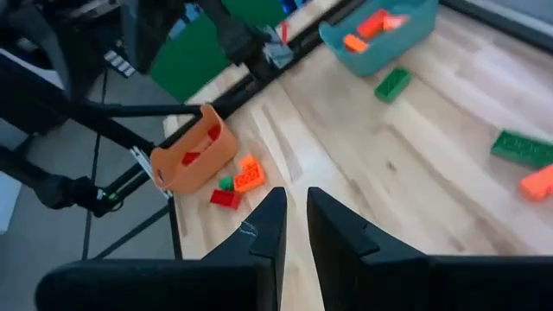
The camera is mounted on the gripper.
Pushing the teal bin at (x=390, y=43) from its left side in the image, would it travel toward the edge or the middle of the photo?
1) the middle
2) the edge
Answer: 2) the edge
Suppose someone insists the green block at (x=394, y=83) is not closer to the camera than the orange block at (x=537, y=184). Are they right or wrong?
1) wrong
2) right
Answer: 2) right
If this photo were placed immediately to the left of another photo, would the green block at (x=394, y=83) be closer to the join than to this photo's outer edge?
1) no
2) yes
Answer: 2) yes
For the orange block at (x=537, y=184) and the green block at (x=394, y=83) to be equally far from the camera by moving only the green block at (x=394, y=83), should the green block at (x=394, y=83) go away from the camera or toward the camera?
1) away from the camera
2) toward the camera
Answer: 2) toward the camera
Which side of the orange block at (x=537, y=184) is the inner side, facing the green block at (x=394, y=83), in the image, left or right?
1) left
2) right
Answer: 1) left
